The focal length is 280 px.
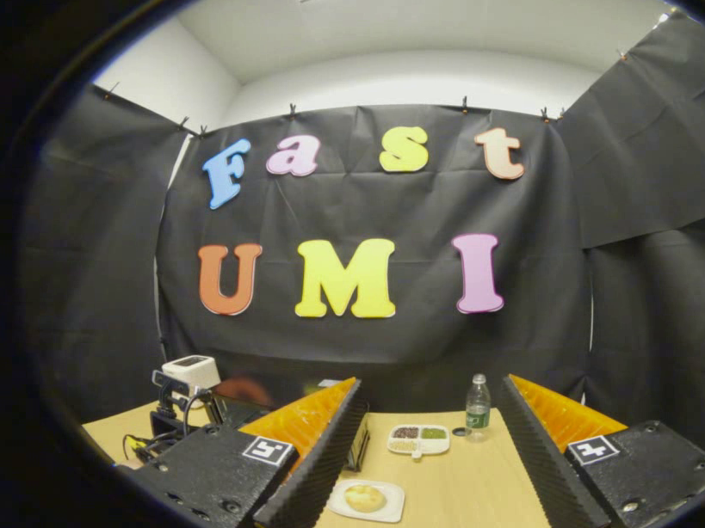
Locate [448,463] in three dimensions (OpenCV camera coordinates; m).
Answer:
(0.180, 0.530, 0.455)

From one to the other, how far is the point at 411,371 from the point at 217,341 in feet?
2.505

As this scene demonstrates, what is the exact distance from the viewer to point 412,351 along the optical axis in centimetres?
84.2

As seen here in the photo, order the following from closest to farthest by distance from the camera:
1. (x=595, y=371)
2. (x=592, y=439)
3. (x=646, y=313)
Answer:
(x=592, y=439), (x=646, y=313), (x=595, y=371)

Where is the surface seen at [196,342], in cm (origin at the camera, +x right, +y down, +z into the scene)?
(-69.8, 35.6, 100.1)

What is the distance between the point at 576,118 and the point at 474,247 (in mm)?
828

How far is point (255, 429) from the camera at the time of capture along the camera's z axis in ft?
0.303

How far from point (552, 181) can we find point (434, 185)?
49.7cm

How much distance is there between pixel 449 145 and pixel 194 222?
119.2cm

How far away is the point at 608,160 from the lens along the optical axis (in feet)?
1.841

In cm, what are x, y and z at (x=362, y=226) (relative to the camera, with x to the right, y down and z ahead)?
(3.4, -15.2, 98.4)

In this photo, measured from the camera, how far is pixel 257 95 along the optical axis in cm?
132.6

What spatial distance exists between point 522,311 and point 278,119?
58.21 inches

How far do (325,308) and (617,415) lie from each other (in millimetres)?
1076

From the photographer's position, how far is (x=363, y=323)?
2.946 feet

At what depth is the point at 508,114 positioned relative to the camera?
3.189ft

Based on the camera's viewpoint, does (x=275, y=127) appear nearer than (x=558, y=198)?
No

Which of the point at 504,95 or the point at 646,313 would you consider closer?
the point at 646,313

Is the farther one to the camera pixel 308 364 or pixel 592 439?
pixel 308 364

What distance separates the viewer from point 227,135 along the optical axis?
1225mm

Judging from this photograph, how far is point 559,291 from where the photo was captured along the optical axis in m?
0.755

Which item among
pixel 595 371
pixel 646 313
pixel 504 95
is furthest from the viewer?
pixel 504 95

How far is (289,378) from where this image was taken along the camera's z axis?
887mm
